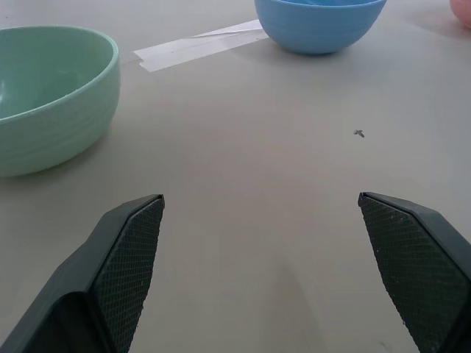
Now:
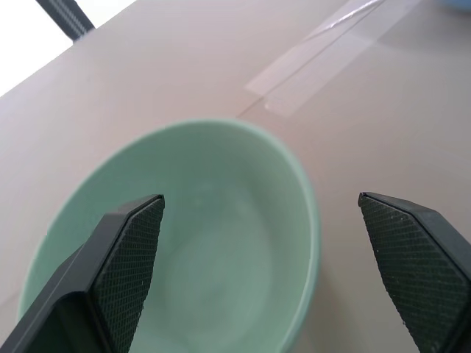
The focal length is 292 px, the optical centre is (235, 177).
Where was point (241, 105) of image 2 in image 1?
[123, 60]
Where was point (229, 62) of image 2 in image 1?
[129, 35]
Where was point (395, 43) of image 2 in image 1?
[240, 53]
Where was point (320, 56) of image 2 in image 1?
[192, 47]
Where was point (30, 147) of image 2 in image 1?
out of view
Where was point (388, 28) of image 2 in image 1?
[241, 45]
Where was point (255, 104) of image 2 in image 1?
[133, 62]
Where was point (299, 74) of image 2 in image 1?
[173, 53]
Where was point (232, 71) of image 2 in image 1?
[128, 41]
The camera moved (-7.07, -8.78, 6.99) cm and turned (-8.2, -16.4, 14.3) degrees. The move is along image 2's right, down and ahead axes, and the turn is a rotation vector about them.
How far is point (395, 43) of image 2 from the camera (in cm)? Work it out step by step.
In image 1: (240, 53)
Lens distortion: small
With the camera's turn undone = (240, 53) rotated by (8.2, 16.4, -14.3) degrees = (289, -13)
Shift in x = 289 - 395 = -106 px
Pixels from centre = 289 - 235 = 54 px
Depth = (focal length * move right - pixels from centre * move ahead) / shift = (292 * (-7.07) - 54 * 6.99) / (-106) = (-2064.44 - 377.46) / (-106) = -2441.9 / (-106) = 23.0 cm
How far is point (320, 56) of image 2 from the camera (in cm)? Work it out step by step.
In image 1: (192, 47)
Lens distortion: small
With the camera's turn undone = (192, 47) rotated by (8.2, 16.4, -14.3) degrees = (237, 2)
Shift in x = 237 - 320 = -83 px
Pixels from centre = 237 - 235 = 2 px
Depth = (focal length * move right - pixels from centre * move ahead) / shift = (292 * (-7.07) - 2 * 6.99) / (-83) = (-2064.44 - 13.98) / (-83) = -2078.42 / (-83) = 25.0 cm
